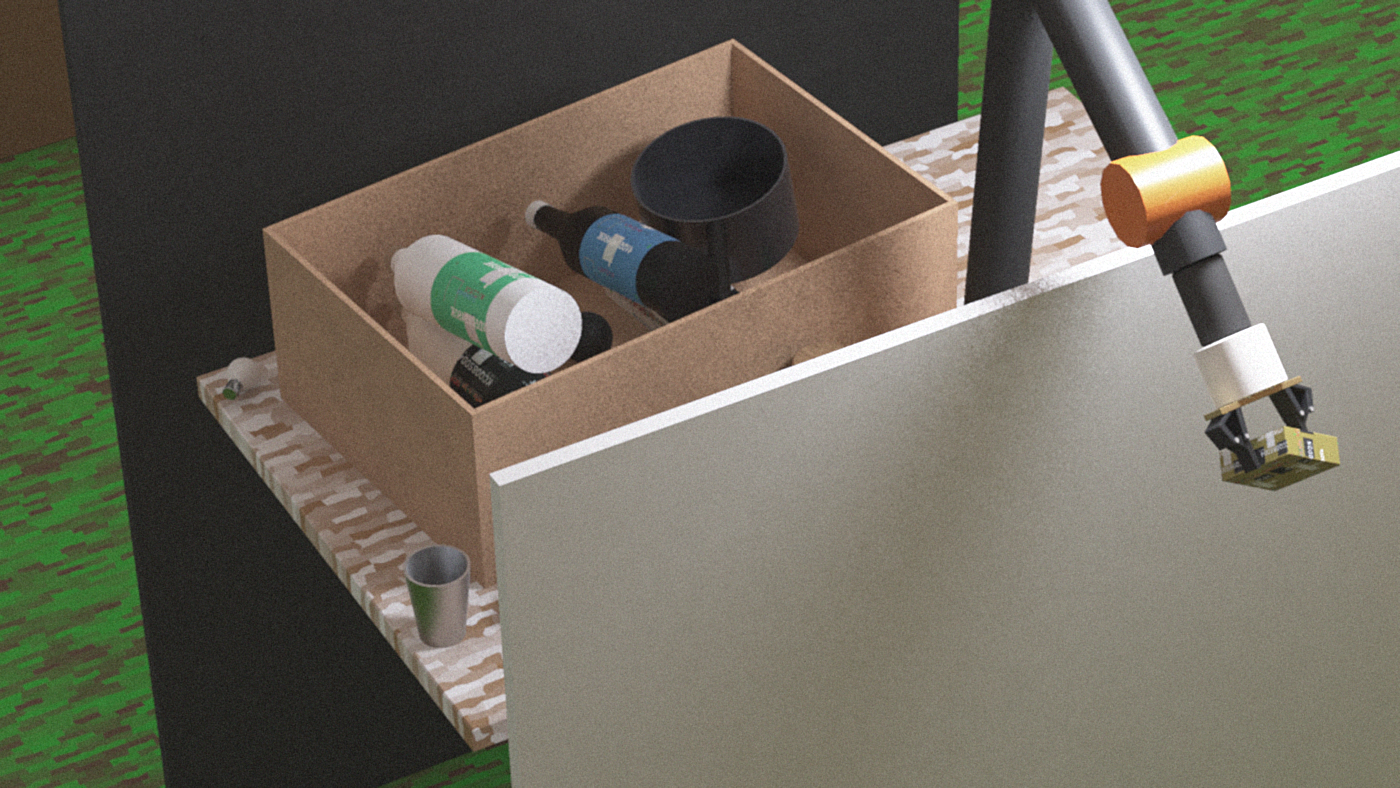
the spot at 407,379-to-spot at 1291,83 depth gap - 7.9 ft
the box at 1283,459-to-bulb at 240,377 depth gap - 2.3 ft
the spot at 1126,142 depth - 12.8 ft
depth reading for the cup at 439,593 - 13.7 ft
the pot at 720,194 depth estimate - 15.3 ft
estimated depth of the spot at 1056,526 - 13.8 ft
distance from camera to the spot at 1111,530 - 13.9 ft
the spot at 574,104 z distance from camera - 15.1 ft
